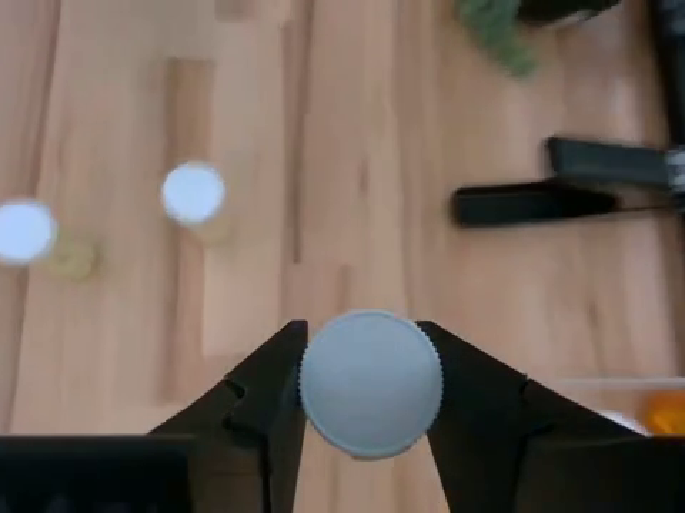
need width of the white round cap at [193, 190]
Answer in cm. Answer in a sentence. I'd estimate 2.7 centimeters.
